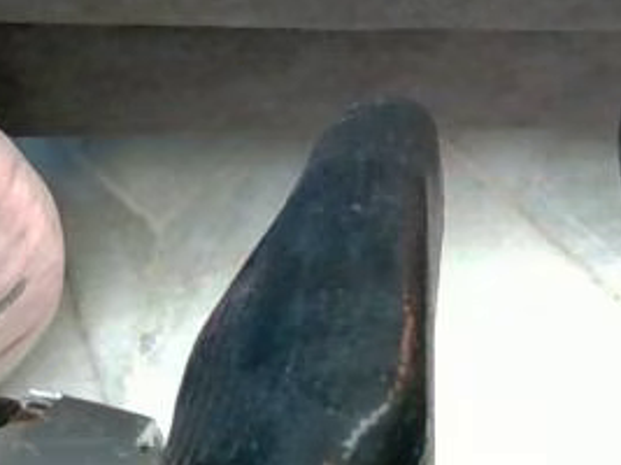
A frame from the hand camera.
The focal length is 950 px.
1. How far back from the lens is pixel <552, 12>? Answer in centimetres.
44.9 centimetres from the camera.
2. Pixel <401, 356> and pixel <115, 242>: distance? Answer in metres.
Looks like 0.632 metres.
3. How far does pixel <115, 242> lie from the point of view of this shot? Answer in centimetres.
About 67.5 centimetres from the camera.
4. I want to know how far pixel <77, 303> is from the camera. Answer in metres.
About 0.653 metres.
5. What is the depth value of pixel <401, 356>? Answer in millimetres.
Approximately 58 millimetres.
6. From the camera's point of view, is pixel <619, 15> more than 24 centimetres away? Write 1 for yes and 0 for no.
1
